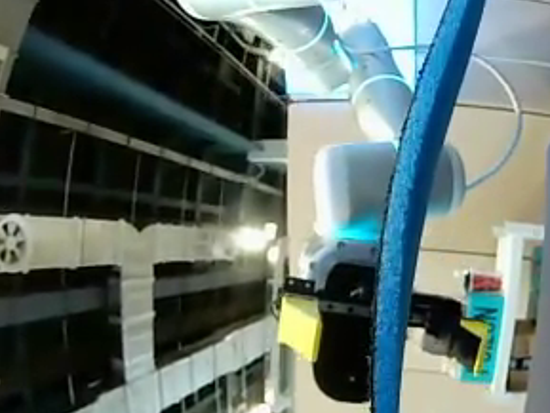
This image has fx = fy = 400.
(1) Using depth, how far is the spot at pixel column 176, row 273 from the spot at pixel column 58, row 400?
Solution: 276cm
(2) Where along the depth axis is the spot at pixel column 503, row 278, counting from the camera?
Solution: 148cm
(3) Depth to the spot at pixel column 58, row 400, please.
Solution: 431cm
